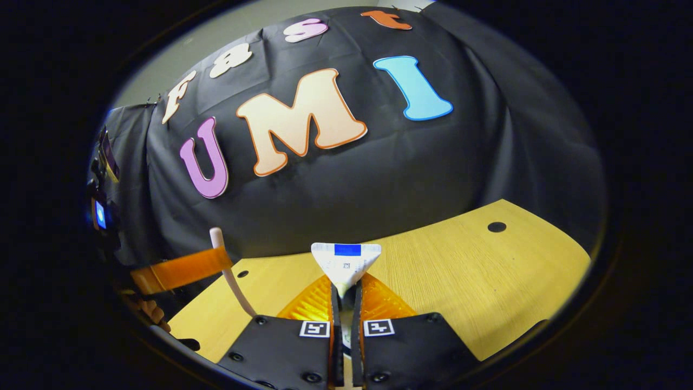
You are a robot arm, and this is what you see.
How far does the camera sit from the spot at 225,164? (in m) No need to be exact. 0.46 m
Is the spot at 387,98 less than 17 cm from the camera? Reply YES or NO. NO
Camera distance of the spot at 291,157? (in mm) 469 mm
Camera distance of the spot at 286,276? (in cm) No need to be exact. 45 cm
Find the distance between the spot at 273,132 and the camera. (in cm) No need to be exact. 45 cm
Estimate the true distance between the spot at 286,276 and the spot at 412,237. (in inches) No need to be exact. 15 in
